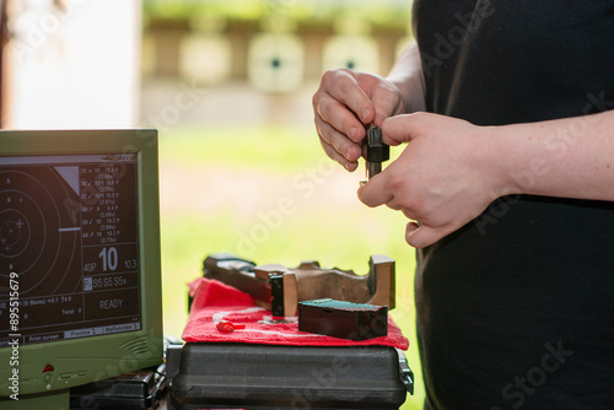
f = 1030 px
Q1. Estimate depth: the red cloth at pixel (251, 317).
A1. 126.7 cm.

